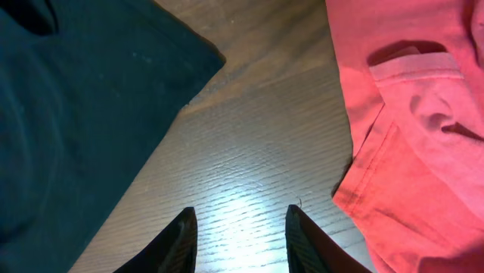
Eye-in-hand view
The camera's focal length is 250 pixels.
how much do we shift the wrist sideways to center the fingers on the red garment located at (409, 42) right: 12.6 cm
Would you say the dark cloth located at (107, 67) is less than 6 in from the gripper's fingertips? no
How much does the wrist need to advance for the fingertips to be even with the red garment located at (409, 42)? 12.2 cm
